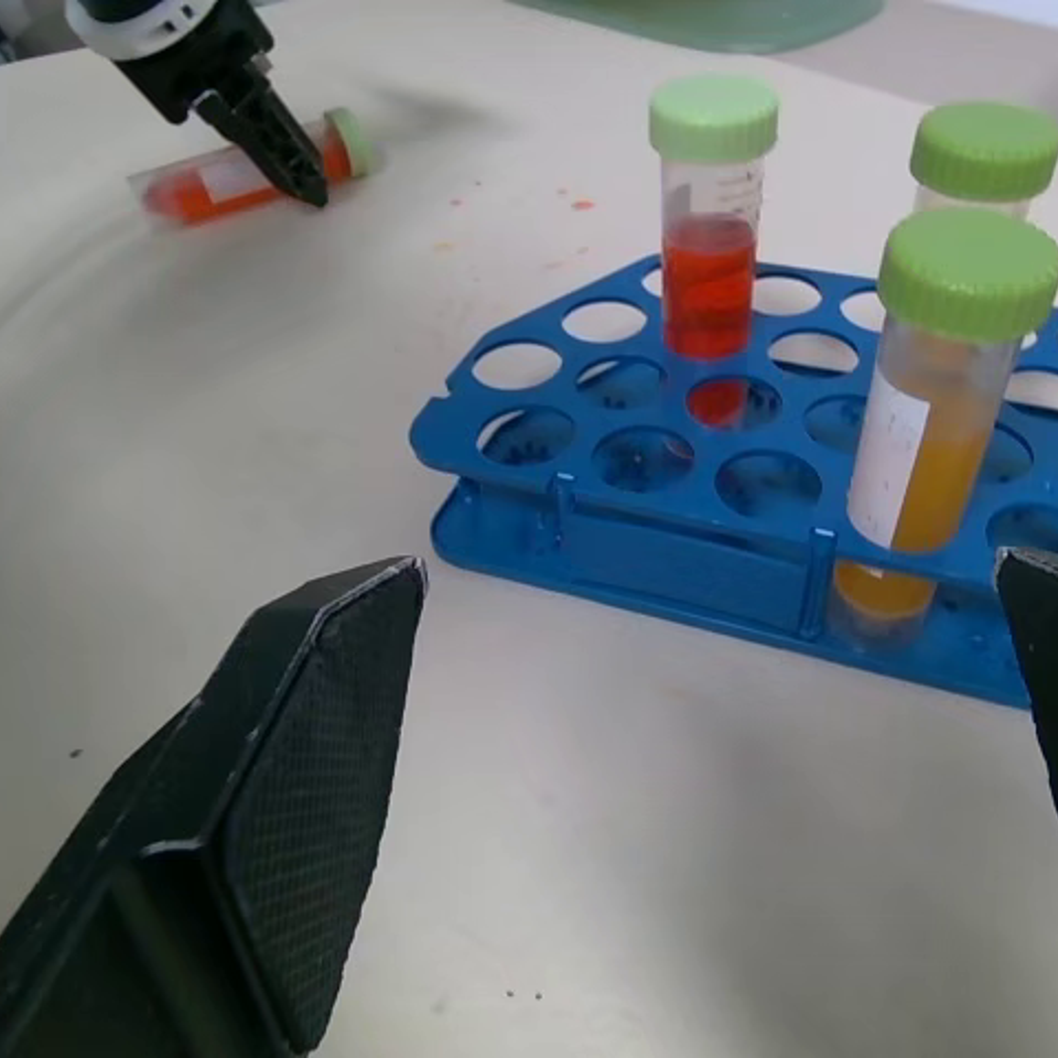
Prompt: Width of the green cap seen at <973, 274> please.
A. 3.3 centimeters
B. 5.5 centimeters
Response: A

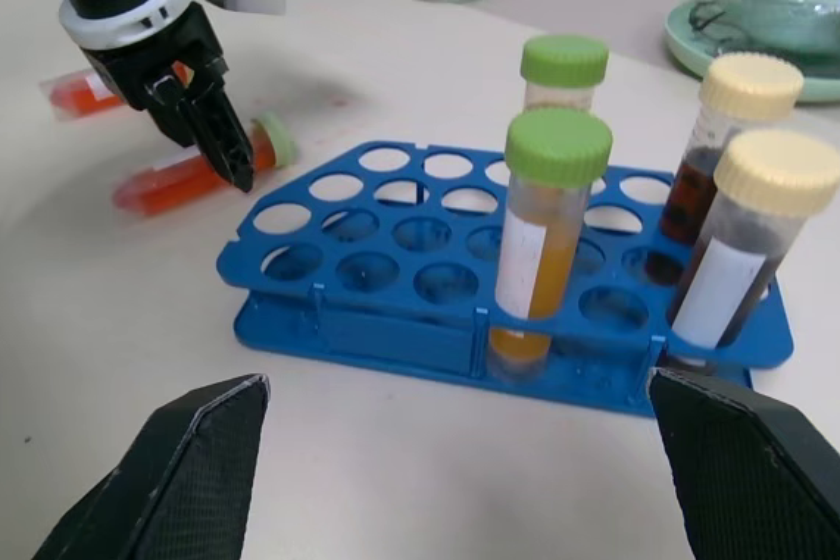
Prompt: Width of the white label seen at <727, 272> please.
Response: 1.7 centimeters.

